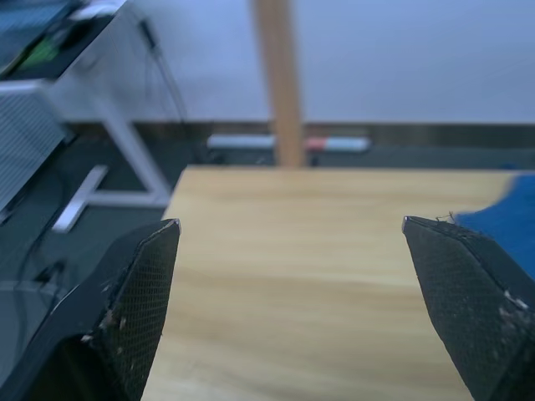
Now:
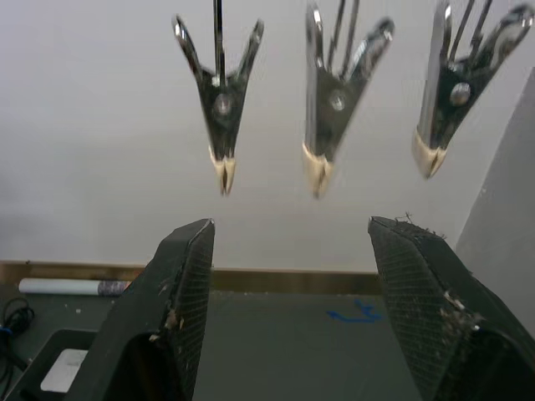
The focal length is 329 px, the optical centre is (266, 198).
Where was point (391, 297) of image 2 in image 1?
on the gripper
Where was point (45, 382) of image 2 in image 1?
hidden
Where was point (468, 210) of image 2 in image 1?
out of view
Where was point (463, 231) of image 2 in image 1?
out of view
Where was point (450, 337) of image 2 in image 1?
on the gripper
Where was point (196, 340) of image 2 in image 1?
on the gripper
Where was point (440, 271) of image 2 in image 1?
on the gripper
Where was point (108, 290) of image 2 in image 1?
hidden
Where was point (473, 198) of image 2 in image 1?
out of view
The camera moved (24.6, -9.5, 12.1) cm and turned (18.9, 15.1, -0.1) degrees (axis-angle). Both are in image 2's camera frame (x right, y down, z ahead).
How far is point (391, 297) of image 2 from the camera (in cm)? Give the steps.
Same point in image 1: it moves with the camera, so can't triangulate
Depth ≈ 8.9 cm
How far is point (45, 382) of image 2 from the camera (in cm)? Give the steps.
Same point in image 1: hidden, so can't triangulate
Depth ≈ 82.5 cm
